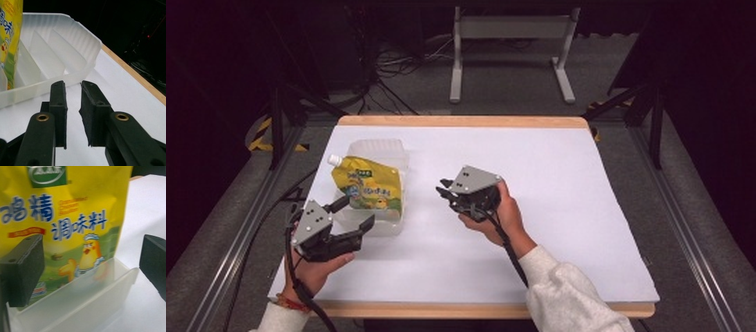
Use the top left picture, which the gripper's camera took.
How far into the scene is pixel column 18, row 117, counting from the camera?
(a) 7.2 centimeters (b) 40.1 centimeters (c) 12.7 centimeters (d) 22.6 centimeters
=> (d)
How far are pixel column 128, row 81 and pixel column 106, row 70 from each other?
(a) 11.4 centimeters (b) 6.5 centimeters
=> (b)
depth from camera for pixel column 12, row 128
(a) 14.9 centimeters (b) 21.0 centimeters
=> (b)
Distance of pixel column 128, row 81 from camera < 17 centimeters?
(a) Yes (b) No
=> (b)
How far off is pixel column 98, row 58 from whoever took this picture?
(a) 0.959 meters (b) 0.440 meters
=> (b)
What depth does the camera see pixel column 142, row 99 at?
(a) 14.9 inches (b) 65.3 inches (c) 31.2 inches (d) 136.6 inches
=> (a)
